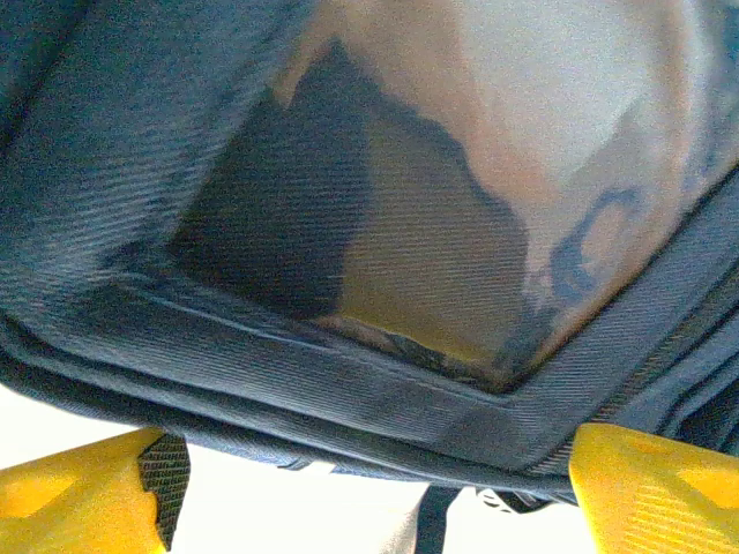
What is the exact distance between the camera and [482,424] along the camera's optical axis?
0.113m

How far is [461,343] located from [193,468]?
13.5 centimetres

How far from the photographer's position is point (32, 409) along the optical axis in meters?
0.149

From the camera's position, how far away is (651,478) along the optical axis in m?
0.068

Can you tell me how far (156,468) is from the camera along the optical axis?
83 mm

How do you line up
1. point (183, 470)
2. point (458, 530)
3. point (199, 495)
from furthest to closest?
point (458, 530) > point (199, 495) > point (183, 470)

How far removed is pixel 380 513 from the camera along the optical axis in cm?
24.7

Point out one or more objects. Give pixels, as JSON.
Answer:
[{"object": "glossy panel", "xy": [462, 173]}]

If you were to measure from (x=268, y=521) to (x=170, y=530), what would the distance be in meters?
0.138

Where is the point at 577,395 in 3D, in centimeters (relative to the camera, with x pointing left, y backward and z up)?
(-5.5, -11.9, -3.2)

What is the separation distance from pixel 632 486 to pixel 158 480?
83mm

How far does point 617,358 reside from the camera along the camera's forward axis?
0.121m

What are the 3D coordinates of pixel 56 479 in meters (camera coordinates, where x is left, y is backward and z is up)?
(0.050, -0.072, -0.033)

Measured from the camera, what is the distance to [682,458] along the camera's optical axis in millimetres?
72

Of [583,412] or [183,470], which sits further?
[583,412]

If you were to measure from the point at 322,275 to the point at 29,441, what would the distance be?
0.133m

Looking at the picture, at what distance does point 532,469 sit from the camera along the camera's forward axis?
0.397 ft

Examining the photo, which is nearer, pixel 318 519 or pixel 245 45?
pixel 245 45
